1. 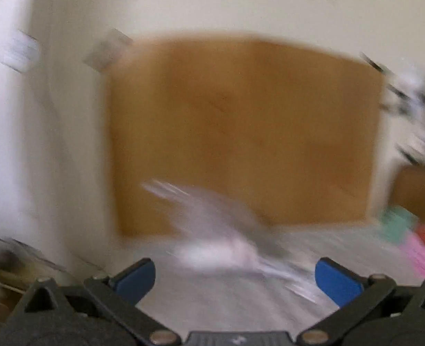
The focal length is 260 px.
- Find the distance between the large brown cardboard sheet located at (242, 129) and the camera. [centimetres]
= 60.0
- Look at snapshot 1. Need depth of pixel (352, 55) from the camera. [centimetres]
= 55.9
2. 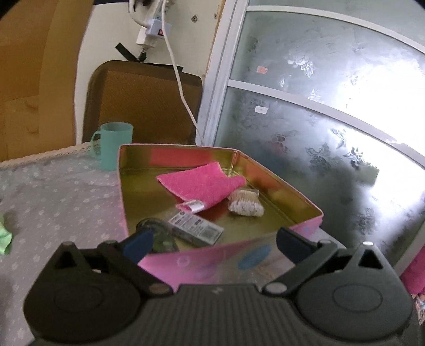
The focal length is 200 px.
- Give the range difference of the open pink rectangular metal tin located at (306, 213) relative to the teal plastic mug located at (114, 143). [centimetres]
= -5.8
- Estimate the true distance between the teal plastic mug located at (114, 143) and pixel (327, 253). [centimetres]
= 43.0
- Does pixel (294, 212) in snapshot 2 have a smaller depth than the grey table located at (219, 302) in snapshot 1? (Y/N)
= Y
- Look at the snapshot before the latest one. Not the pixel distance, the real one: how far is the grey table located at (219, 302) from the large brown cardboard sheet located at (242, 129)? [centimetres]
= 39.3
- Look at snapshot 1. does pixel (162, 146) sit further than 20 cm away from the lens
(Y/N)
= Y
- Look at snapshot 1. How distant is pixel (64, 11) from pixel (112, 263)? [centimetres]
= 68.2
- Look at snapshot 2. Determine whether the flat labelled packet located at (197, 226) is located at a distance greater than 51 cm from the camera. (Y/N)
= N
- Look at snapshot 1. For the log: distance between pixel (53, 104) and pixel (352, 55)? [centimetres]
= 77.9
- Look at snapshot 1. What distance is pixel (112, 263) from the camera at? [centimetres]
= 64.7
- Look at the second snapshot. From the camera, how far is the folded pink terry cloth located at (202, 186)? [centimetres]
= 40.3
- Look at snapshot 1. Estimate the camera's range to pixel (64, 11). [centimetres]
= 46.1
